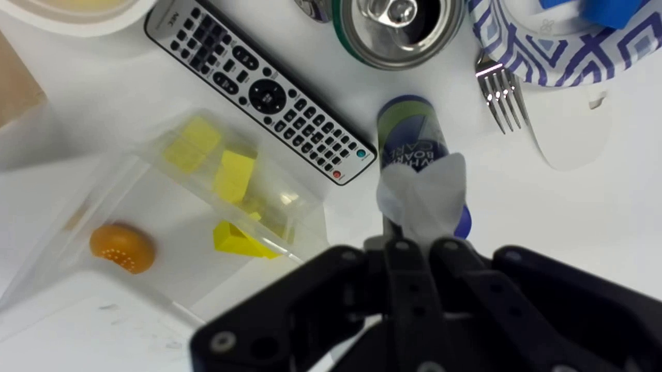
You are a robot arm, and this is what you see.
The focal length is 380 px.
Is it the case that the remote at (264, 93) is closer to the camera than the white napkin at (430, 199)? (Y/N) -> N.
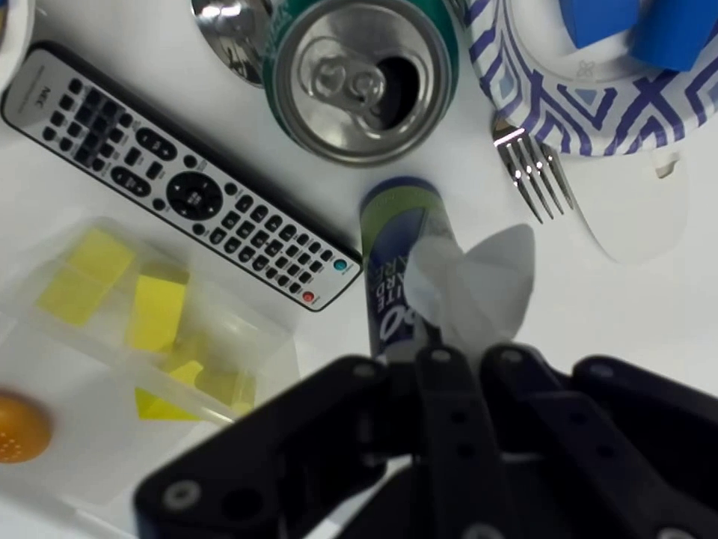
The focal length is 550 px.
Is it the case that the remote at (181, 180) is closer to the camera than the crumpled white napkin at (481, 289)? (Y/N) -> N.
